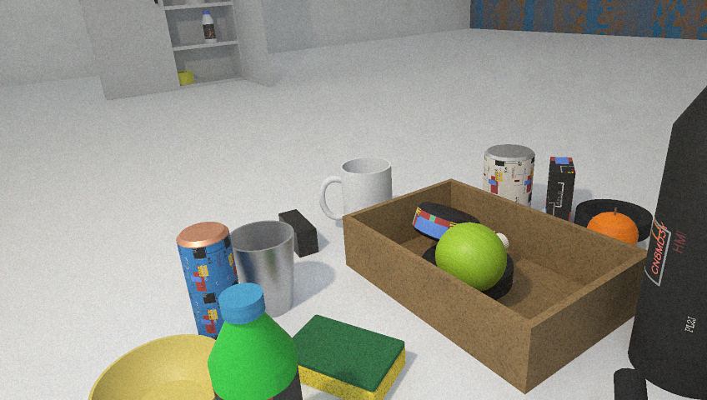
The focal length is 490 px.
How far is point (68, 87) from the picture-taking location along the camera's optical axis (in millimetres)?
2375

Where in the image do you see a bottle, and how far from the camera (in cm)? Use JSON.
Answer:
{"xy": [252, 351], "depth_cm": 32.8}

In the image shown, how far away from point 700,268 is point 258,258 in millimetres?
408

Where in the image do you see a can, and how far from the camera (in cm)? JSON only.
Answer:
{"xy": [207, 272], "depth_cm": 49.2}

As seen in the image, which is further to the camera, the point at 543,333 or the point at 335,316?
the point at 335,316

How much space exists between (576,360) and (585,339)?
0.89 inches

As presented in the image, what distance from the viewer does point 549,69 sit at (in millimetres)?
1963

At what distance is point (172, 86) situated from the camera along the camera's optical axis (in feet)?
6.834

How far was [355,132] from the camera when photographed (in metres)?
1.305

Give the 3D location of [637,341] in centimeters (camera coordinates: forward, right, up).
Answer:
(46.2, 26.8, -13.4)

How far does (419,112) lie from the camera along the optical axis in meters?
1.450

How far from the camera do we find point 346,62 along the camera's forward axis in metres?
2.528

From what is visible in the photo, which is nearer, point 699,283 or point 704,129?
point 704,129

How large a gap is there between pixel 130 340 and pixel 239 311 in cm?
31.2

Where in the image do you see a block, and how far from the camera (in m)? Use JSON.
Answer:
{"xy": [302, 232], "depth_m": 0.695}

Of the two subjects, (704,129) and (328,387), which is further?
(328,387)

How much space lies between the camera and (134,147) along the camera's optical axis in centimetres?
131.4

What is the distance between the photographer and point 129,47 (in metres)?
1.961

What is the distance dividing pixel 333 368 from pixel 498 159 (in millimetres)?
414

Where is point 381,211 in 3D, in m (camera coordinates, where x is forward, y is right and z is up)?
(0.678, 0.039, -0.016)

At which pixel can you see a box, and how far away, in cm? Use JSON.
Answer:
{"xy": [560, 187], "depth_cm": 71.6}
